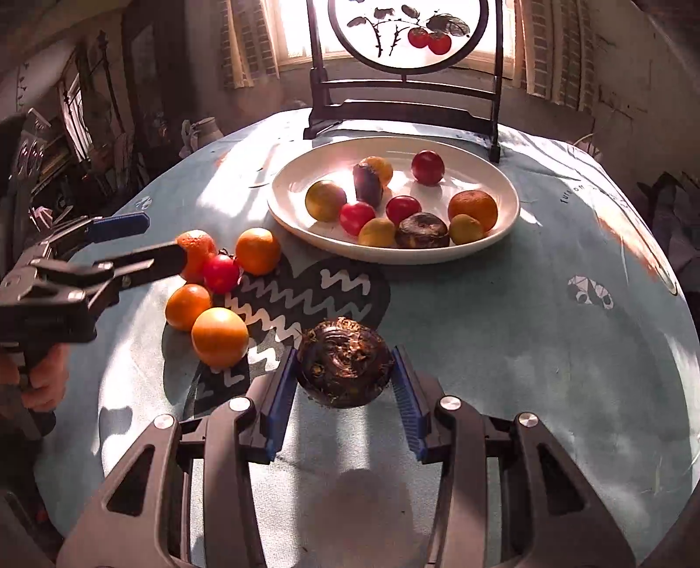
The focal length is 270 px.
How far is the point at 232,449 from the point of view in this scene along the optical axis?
0.055 m

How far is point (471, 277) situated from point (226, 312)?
0.178m

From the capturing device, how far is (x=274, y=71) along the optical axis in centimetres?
89.6

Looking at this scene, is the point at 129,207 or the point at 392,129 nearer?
the point at 129,207

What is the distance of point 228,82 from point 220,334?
4.065 ft

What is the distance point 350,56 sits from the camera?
2.677 feet

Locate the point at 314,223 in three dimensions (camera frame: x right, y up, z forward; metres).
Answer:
(-0.030, 0.058, 0.248)

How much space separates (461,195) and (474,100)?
36.61 inches

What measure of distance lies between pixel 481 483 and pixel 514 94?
1159mm

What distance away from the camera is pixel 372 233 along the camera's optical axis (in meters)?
0.197

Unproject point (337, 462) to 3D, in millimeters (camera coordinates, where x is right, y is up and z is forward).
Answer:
(-5, -94, 120)

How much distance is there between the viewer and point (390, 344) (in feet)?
0.544

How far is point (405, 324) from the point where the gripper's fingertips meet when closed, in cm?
6.0

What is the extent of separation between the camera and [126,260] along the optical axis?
0.324ft

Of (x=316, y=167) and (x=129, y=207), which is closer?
(x=316, y=167)

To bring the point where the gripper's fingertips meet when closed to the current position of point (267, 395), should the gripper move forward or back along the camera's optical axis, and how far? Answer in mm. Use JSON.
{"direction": "back", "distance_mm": 46}

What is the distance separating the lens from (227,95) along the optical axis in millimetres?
1098

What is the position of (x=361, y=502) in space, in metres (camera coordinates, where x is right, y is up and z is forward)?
(0.008, -0.110, 0.103)

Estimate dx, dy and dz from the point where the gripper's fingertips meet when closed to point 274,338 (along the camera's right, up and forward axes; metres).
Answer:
(-0.051, -0.001, 0.049)

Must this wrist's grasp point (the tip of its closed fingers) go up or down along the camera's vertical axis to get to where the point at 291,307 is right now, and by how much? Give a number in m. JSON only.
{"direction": "up", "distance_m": 0.020}

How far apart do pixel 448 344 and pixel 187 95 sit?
1800mm

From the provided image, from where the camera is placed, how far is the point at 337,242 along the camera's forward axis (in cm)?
18.0

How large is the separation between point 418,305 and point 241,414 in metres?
0.142

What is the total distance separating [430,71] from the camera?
0.342m

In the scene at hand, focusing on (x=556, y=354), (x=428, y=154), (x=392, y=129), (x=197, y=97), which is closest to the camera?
(x=556, y=354)

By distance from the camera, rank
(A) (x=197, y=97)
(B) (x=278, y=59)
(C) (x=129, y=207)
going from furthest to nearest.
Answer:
(A) (x=197, y=97) → (B) (x=278, y=59) → (C) (x=129, y=207)
